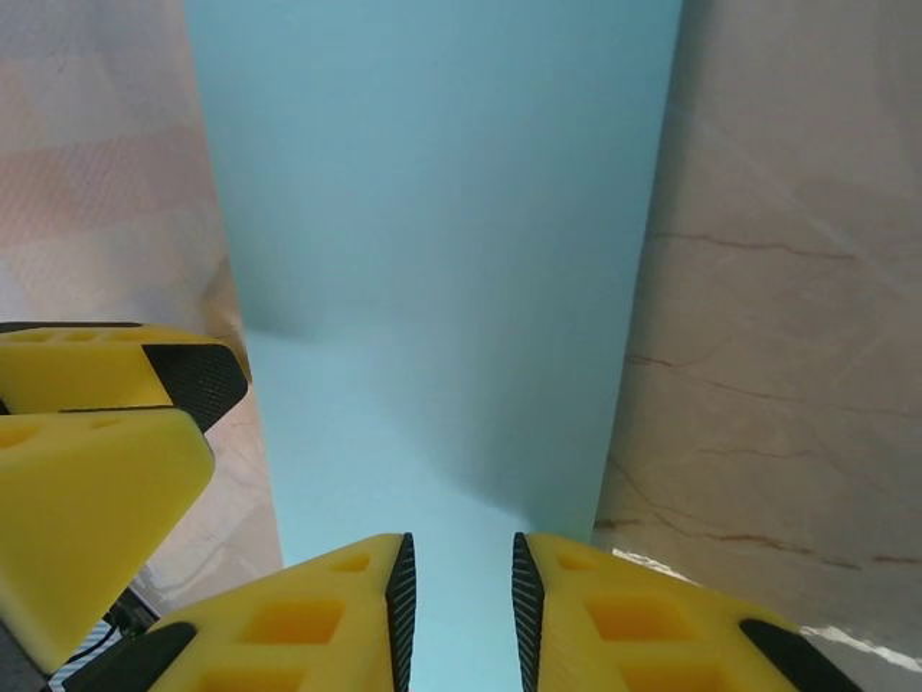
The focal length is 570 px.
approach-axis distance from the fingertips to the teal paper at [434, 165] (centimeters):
1.8
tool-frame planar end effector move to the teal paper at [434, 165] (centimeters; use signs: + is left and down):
(0.4, -6.0)
